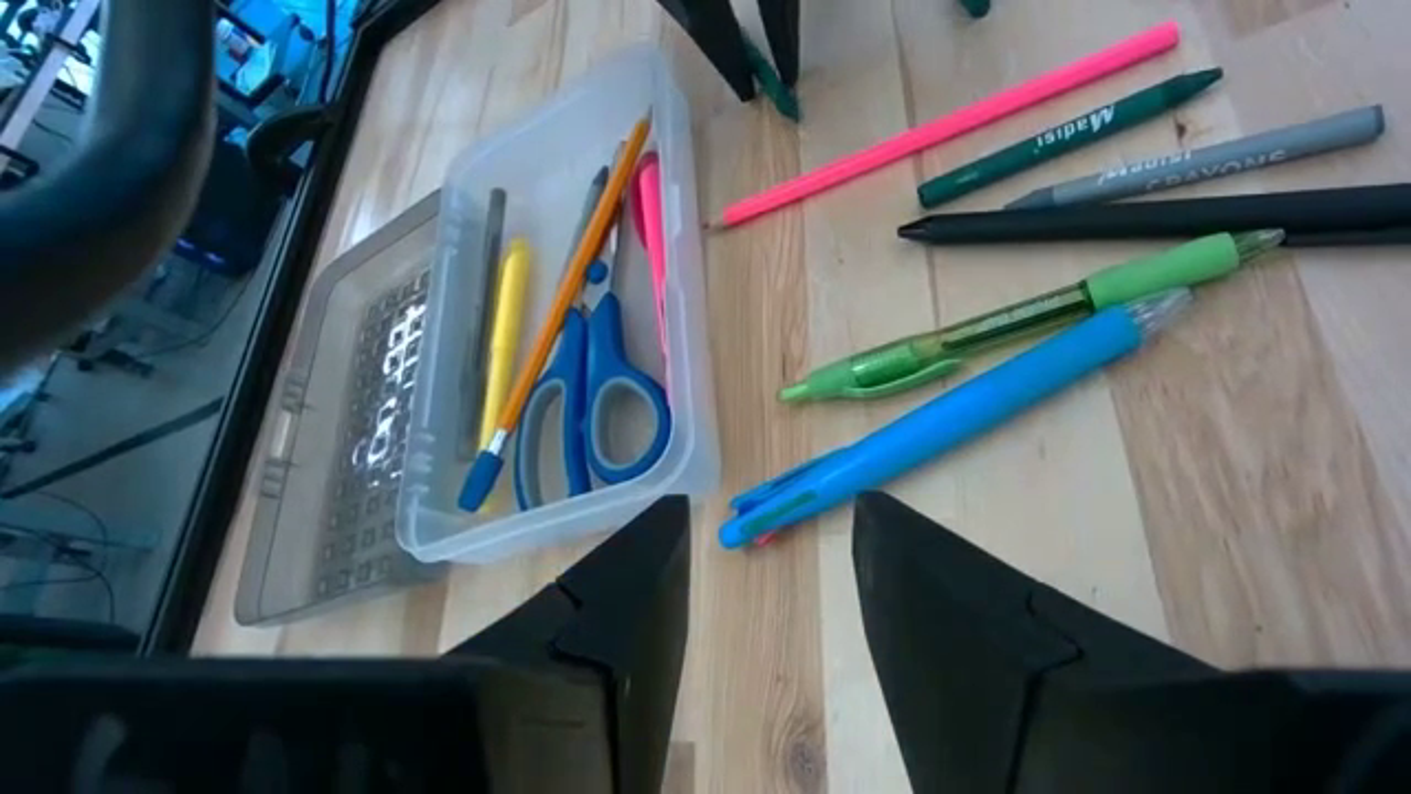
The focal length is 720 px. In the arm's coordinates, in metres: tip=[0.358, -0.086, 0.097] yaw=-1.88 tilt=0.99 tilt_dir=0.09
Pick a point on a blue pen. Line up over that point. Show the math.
Blue pen: pixel (997, 395)
Spot straight below the gripper: (956, 651)
Error right in the image ≈ 0.026 m
Error up in the image ≈ 0.063 m
Image right, in the arm's axes = (cos(yaw), sin(yaw)) = (cos(-1.88), sin(-1.88)) = (-0.304, -0.953)
Image up, in the arm's axes = (-sin(yaw), cos(yaw)) = (0.953, -0.304)
Move = error right * image right + error up * image up = 0.026 * (-0.304, -0.953) + 0.063 * (0.953, -0.304) = (0.052, -0.044) m
Target = tip + move = (0.358, -0.086) + (0.052, -0.044) = (0.410, -0.130) m
Distance to move = sqrt(0.052^2 + (-0.044)^2) = 0.068 m
Already lined up (within 0.02 m)? 0.068 >= 0.02, so no
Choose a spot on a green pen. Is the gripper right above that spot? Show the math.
Green pen: pixel (922, 356)
Spot straight below the gripper: (956, 651)
Error right in the image ≈ 0.006 m, after correcting for the viewing angle (in raw pixels, the point is left of the landing spot)
Error up in the image ≈ 0.085 m
Image right, in the arm's axes = (cos(yaw), sin(yaw)) = (cos(-1.88), sin(-1.88)) = (-0.304, -0.953)
Image up, in the arm's axes = (-sin(yaw), cos(yaw)) = (0.953, -0.304)
Move = error right * image right + error up * image up = 0.006 * (-0.304, -0.953) + 0.085 * (0.953, -0.304) = (0.079, -0.032) m
Target = tip + move = (0.358, -0.086) + (0.079, -0.032) = (0.437, -0.118) m
Distance to move = sqrt(0.079^2 + (-0.032)^2) = 0.085 m
Lined up (within 0.02 m)? 0.085 >= 0.02, so no
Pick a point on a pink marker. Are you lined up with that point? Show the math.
Pink marker: pixel (1158, 40)
Spot straight below the gripper: (956, 651)
Error right in the image ≈ 0.095 m
Error up in the image ≈ 0.168 m
Image right, in the arm's axes = (cos(yaw), sin(yaw)) = (cos(-1.88), sin(-1.88)) = (-0.304, -0.953)
Image up, in the arm's axes = (-sin(yaw), cos(yaw)) = (0.953, -0.304)
Move = error right * image right + error up * image up = 0.095 * (-0.304, -0.953) + 0.168 * (0.953, -0.304) = (0.131, -0.142) m
Target = tip + move = (0.358, -0.086) + (0.131, -0.142) = (0.489, -0.228) m
Distance to move = sqrt(0.131^2 + (-0.142)^2) = 0.193 m
Lined up (within 0.02 m)? 0.193 >= 0.02, so no
